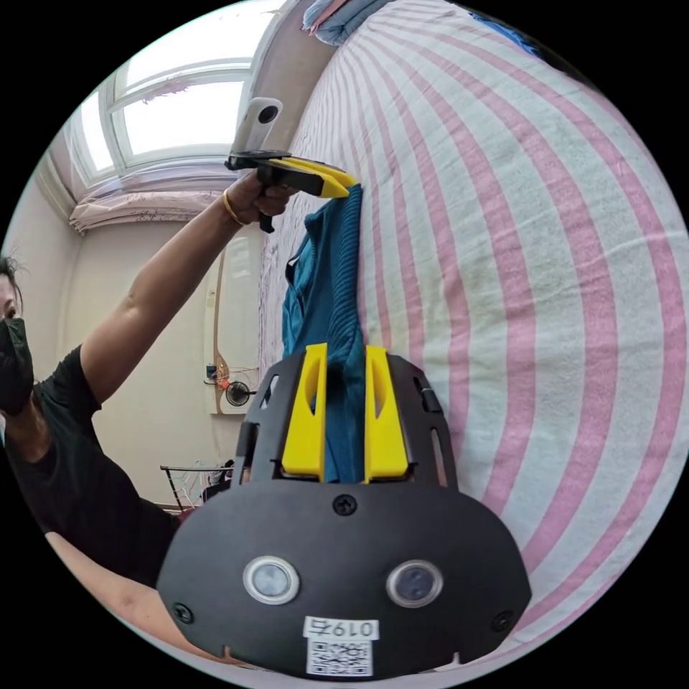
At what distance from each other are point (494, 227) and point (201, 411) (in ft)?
8.966

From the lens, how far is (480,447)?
0.101 meters

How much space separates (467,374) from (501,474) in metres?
0.067

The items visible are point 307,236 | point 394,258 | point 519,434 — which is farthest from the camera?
point 307,236

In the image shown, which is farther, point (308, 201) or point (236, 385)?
point (236, 385)

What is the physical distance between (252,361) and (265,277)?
3.070ft

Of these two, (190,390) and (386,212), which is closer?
(386,212)

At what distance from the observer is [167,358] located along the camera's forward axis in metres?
1.782

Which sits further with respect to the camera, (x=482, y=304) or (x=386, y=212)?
(x=386, y=212)

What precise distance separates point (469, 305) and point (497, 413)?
6.8 centimetres

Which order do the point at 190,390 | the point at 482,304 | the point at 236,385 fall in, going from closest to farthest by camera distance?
the point at 482,304
the point at 236,385
the point at 190,390

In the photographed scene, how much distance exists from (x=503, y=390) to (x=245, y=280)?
8.437ft

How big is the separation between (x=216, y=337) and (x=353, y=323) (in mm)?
2300

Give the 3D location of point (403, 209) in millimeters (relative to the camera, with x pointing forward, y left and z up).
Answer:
(158, -52, 130)

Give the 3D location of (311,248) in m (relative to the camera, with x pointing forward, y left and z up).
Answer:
(0.426, 0.085, 0.232)

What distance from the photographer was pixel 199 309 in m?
1.957

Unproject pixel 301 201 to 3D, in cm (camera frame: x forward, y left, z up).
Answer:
(56.5, 16.0, 50.2)

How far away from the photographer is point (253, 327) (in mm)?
2154

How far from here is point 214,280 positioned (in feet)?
6.558

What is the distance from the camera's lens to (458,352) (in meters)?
0.122

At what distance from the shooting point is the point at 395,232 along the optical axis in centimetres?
17.2

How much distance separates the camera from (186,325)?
188.9 cm

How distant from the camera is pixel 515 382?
0.085 m
